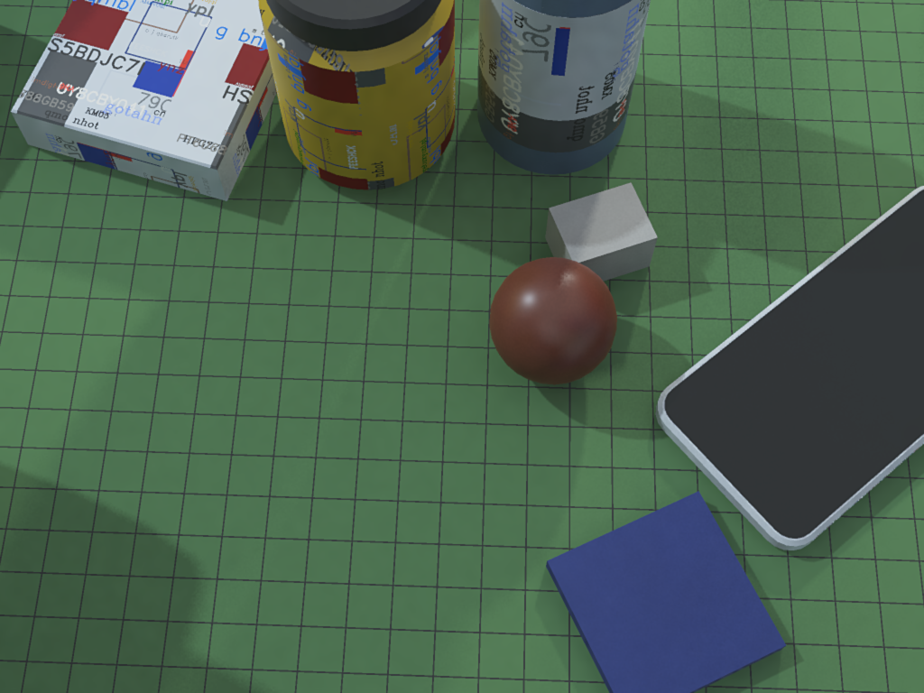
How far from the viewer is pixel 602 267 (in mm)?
463

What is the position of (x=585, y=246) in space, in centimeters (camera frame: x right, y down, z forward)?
(4.3, -3.4, 45.5)

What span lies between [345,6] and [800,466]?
8.22 inches

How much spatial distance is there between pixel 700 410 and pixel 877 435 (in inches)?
2.33

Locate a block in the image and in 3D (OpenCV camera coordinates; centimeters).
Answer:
[603,232], at (4.9, -4.0, 45.8)

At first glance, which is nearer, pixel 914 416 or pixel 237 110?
pixel 914 416

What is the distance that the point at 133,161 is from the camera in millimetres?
481

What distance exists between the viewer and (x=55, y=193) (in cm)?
48.8

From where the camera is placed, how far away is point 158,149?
469 millimetres

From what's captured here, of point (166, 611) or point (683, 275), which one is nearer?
point (166, 611)

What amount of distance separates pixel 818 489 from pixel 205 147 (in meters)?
0.243

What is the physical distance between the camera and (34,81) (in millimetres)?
481

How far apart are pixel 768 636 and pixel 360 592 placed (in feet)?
0.427

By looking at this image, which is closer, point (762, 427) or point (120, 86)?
point (762, 427)

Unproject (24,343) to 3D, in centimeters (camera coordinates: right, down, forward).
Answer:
(-15.4, -0.1, 46.3)

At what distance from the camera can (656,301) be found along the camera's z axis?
0.470m

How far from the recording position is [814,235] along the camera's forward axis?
48.1 centimetres

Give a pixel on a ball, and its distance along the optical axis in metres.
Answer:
(553, 320), 0.422 metres

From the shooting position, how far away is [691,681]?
1.338 feet
